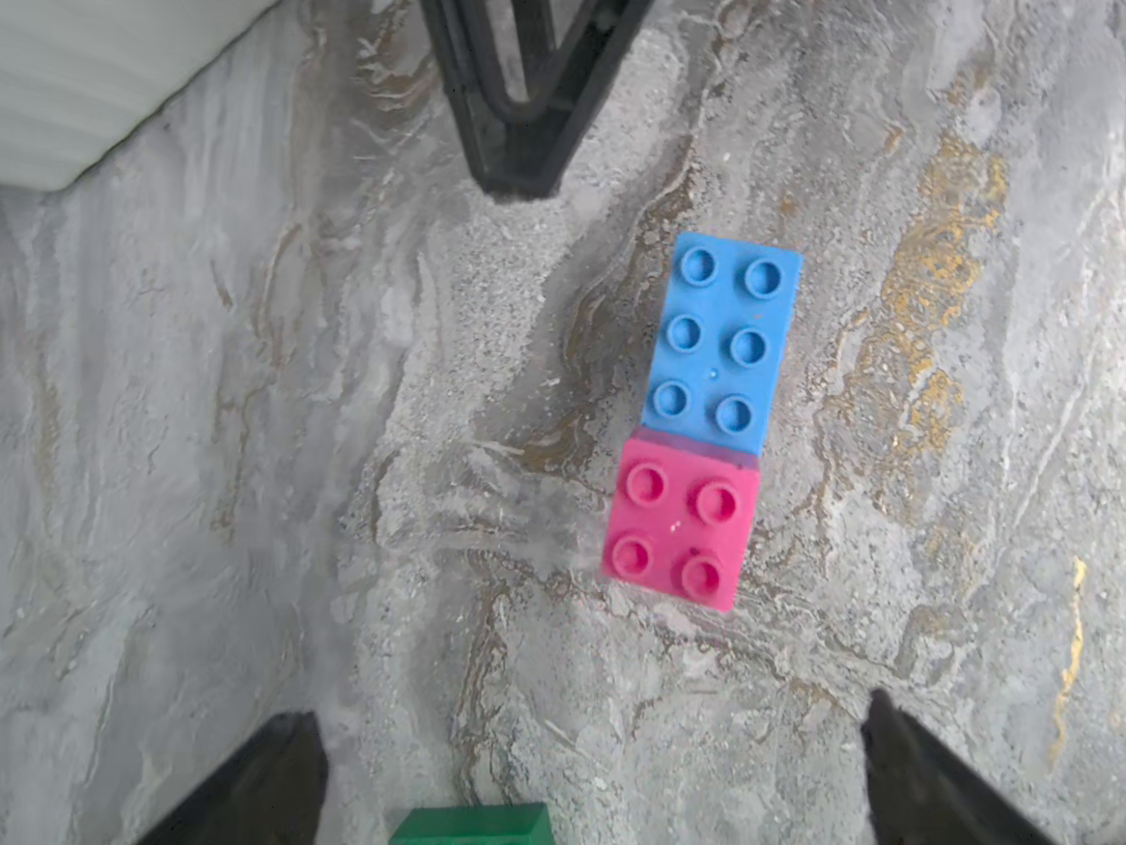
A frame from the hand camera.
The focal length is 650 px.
Check this for me: is the pink lego brick at x=682, y=510 wider than 2 cm? (Y/N)
Answer: Y
with the pink lego brick at x=682, y=510 as reference, is the wide light-blue brick at x=734, y=281 up or down in the image
Answer: Up
Please say which way the wide light-blue brick at x=734, y=281 must be moved horizontally for it to be centred in this photo.
Answer: Left
